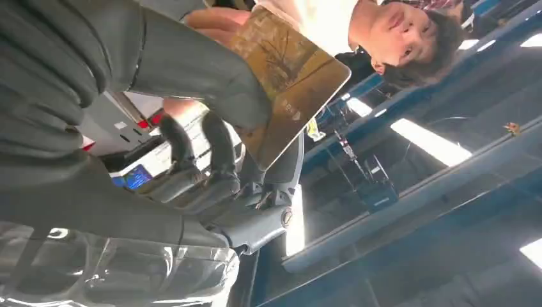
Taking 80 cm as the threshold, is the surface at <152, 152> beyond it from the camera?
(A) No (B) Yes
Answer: B
